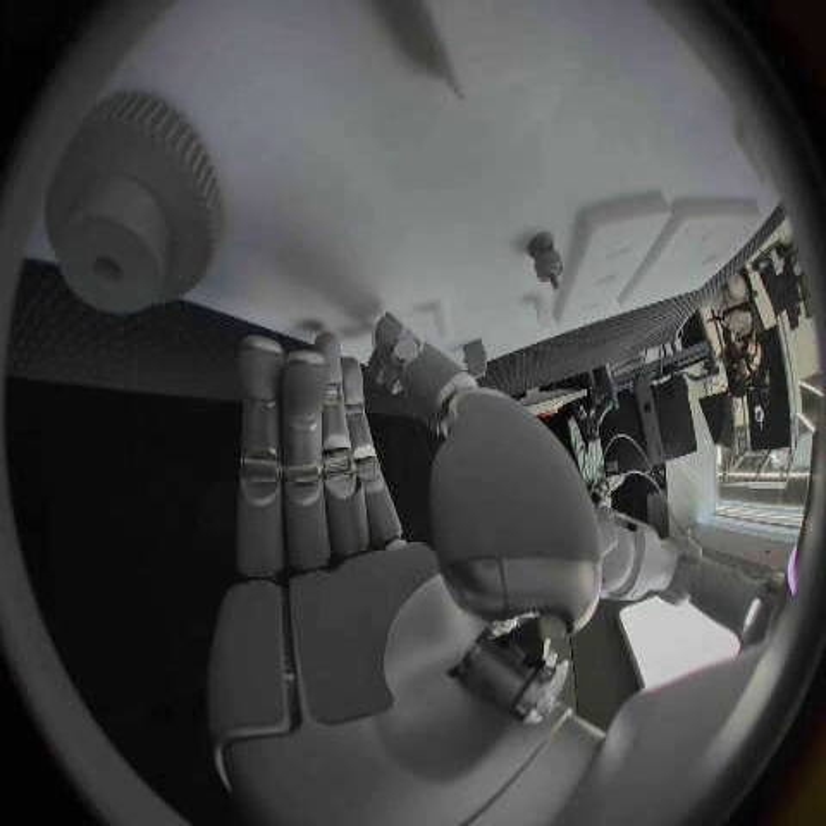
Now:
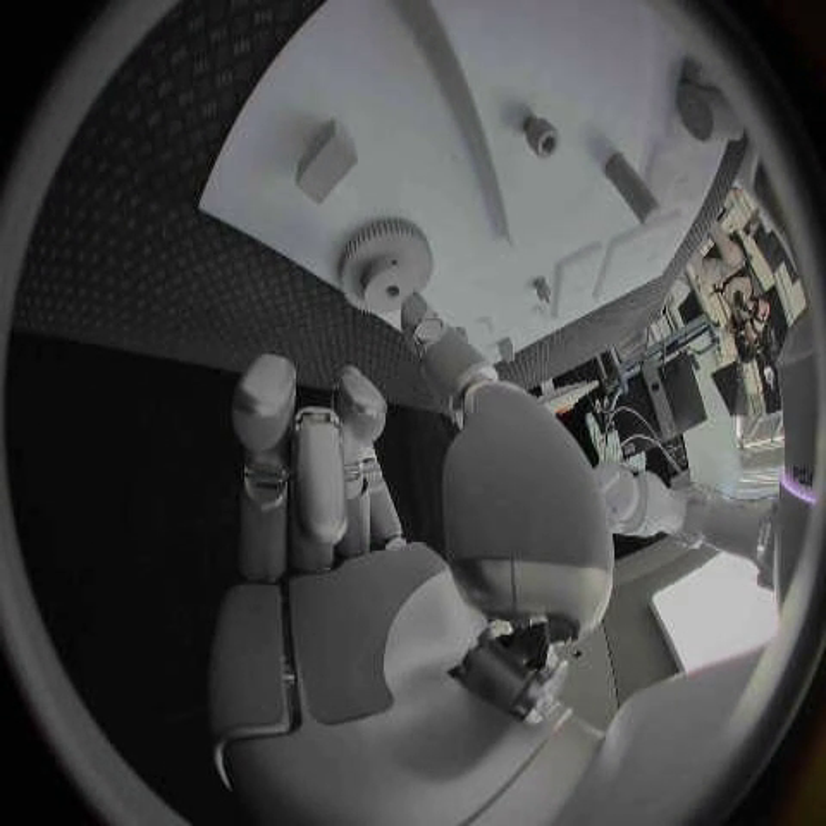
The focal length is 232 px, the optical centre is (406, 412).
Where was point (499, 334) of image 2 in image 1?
[468, 337]
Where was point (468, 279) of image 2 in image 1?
[367, 215]
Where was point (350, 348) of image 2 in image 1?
[203, 352]
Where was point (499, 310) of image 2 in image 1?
[460, 293]
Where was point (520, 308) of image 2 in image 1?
[500, 295]
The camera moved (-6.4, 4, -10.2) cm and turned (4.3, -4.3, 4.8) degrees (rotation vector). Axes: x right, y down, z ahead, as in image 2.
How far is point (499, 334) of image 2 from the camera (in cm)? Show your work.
Match in image 1: (468, 337)
Lens distortion: too large to triangulate
Depth by eye ≈ 27.9 cm
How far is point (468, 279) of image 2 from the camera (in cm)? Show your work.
Match in image 1: (367, 215)
Lens distortion: too large to triangulate
Depth by eye ≈ 17.6 cm
